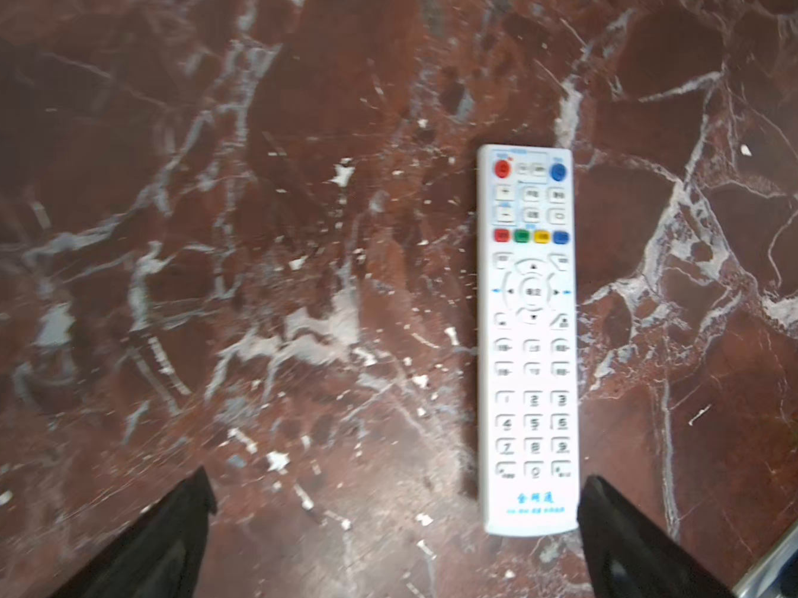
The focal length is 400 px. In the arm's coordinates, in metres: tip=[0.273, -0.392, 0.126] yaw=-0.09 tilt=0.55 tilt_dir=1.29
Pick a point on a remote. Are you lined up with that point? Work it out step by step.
Remote: at (531, 337)
Spot straight below the gripper: (362, 396)
Offset right in the picture ≈ 0.085 m
Offset up in the picture ≈ 0.029 m
Picture right, in the arm's axes = (cos(yaw), sin(yaw)) = (cos(-0.09), sin(-0.09)) = (0.996, -0.090)
Picture up, in the arm's axes = (-sin(yaw), cos(yaw)) = (0.090, 0.996)
Move = offset right * picture right + offset up * picture up = 0.085 * (0.996, -0.090) + 0.029 * (0.090, 0.996) = (0.087, 0.021) m
New position = tip + move = (0.273, -0.392) + (0.087, 0.021) = (0.360, -0.371) m
Distance to move = sqrt(0.087^2 + 0.021^2) = 0.089 m
Lined up (within 0.02 m)? 0.089 >= 0.02, so no
